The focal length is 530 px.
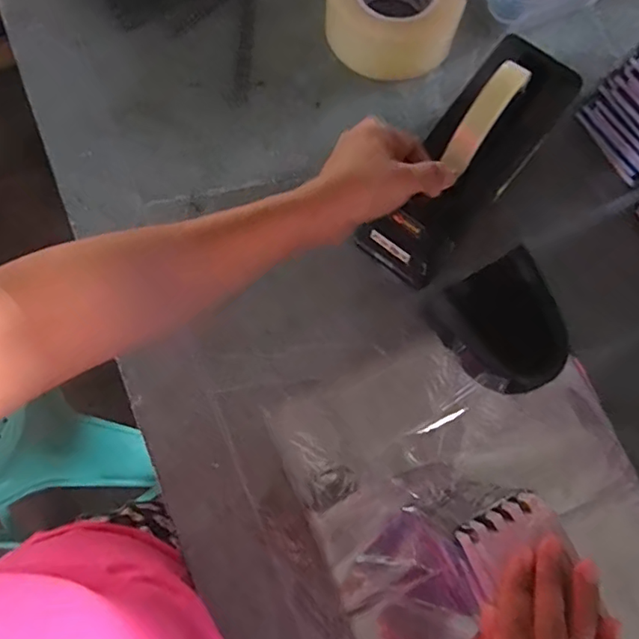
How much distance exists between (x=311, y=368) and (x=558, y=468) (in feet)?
0.712

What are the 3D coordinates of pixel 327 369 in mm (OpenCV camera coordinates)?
(7, 43, 458)

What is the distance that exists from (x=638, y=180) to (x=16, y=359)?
1.779 feet

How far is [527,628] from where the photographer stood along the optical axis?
26.8 centimetres

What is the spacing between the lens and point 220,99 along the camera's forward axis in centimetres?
51.6

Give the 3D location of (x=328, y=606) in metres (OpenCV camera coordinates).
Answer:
(0.007, 0.215, 0.400)

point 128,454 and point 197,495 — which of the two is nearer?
point 197,495

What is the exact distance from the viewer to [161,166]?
487 mm

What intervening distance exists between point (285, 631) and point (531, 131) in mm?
452

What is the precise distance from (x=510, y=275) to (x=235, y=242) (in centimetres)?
24.2

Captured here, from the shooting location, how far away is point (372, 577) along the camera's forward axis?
420mm

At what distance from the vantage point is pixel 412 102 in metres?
0.551

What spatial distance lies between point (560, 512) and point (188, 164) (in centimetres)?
43.8

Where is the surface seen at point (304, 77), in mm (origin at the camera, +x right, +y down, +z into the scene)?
(-14, -234, 518)

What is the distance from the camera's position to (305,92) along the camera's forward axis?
20.57 inches

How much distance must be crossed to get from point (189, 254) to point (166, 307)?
3.6cm

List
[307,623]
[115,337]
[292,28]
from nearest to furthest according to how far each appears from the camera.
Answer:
1. [115,337]
2. [307,623]
3. [292,28]

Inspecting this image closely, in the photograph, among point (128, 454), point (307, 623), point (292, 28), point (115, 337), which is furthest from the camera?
point (128, 454)

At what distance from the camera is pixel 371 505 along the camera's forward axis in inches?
16.66

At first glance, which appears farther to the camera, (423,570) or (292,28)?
(292,28)

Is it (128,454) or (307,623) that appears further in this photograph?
(128,454)

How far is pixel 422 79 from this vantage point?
1.804ft

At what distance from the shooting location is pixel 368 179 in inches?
13.57
